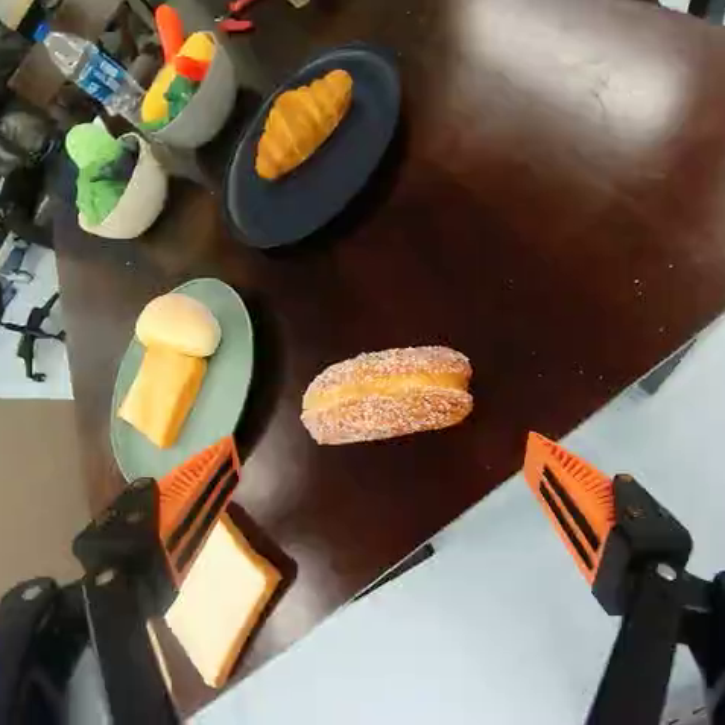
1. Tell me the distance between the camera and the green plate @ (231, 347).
393 millimeters.
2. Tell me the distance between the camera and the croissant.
383 millimeters.
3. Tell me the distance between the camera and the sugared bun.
230 millimeters.
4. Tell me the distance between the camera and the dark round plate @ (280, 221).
404 millimeters.
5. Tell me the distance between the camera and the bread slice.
297 millimeters.
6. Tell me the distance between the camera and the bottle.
509 millimeters.
